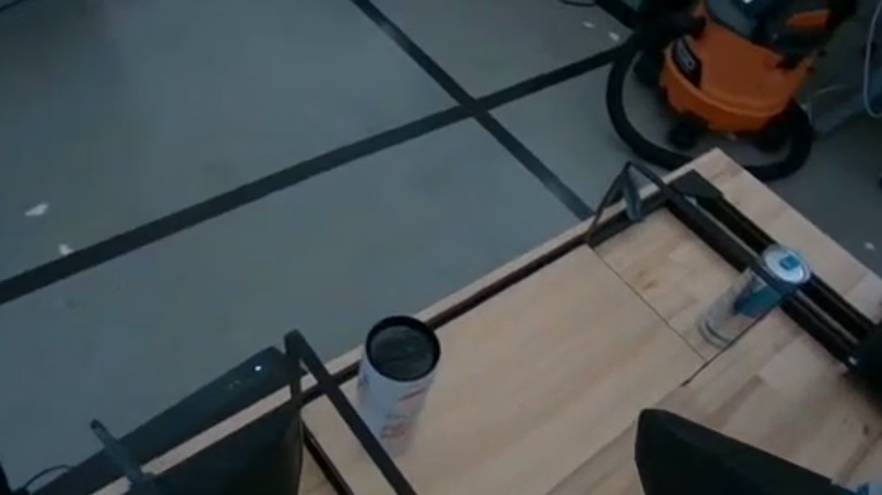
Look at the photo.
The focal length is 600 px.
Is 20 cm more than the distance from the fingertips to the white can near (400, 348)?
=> no
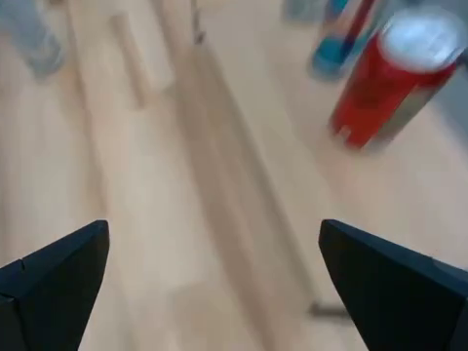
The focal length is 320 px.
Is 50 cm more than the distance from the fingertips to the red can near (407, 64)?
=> yes
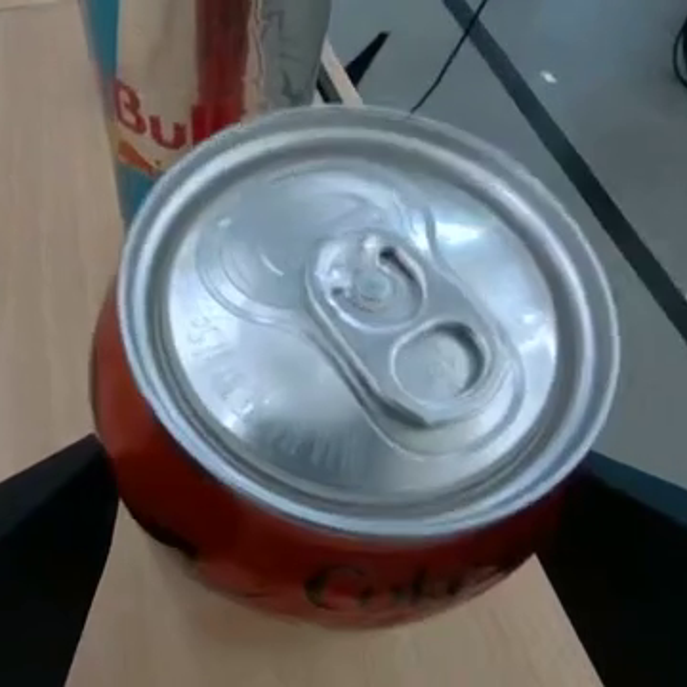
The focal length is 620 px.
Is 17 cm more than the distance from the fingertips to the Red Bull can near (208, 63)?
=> yes
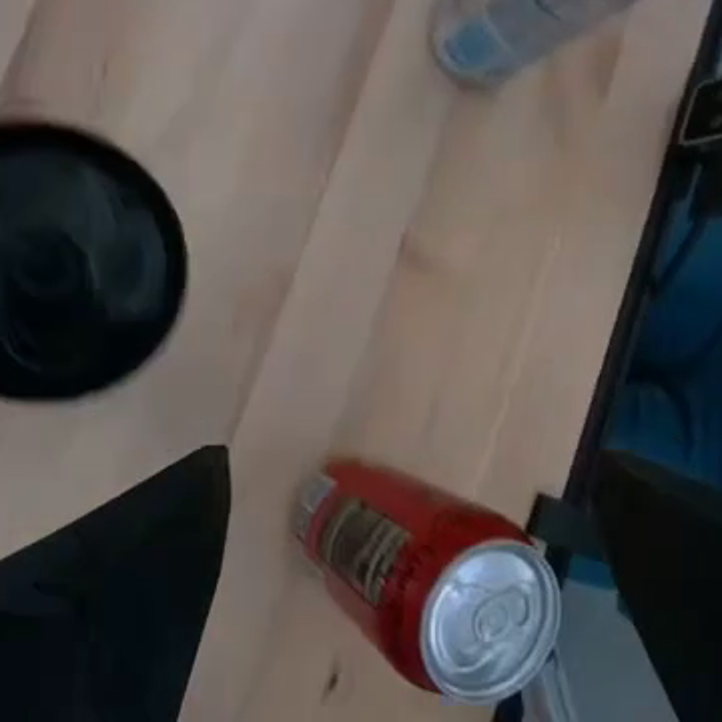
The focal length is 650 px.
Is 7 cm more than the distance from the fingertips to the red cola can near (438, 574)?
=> no
